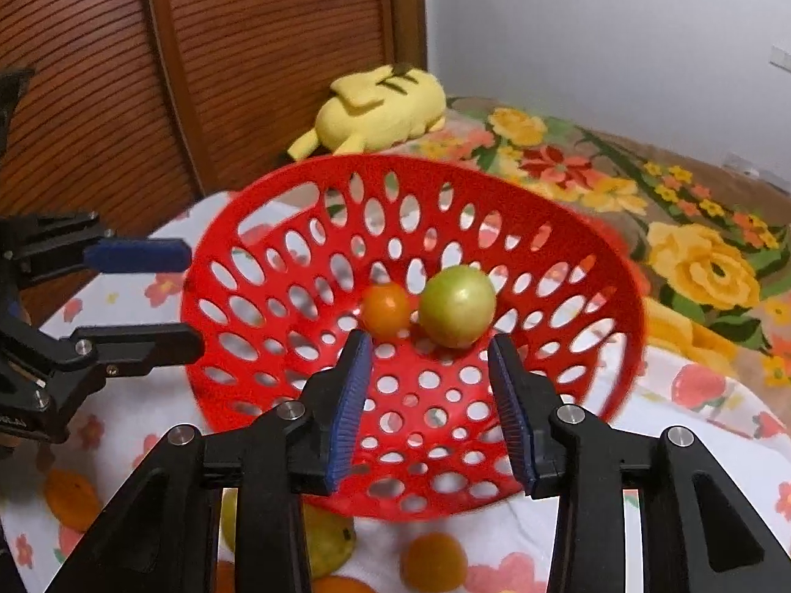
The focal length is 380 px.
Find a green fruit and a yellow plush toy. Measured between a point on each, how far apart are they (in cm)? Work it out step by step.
Green fruit: at (457, 302), depth ≈ 23.2 cm
Yellow plush toy: at (376, 109), depth ≈ 90.1 cm
Offset across the image ≈ 40.2 cm
Depth offset = 90.1 − 23.2 = 66.9 cm
Distance = √(offset across the image² + depth offset²) = √(40.2² + 66.9²) = 78.0 cm
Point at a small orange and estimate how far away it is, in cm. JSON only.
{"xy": [433, 562], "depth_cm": 12.9}
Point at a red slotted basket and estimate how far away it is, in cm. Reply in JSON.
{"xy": [250, 366], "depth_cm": 18.6}
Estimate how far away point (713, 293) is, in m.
0.601
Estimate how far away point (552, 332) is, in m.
0.211
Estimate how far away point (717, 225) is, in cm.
76.0
